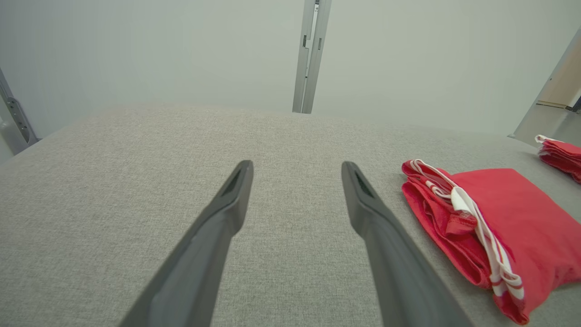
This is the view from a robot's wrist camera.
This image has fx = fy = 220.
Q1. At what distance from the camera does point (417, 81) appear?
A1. 0.81 m

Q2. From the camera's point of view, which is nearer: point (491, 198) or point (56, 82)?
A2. point (491, 198)

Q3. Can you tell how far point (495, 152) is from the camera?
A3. 0.44 m

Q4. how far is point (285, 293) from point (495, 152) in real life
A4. 0.51 m

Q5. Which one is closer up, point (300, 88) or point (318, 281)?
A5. point (318, 281)

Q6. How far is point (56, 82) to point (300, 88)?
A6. 0.85 m

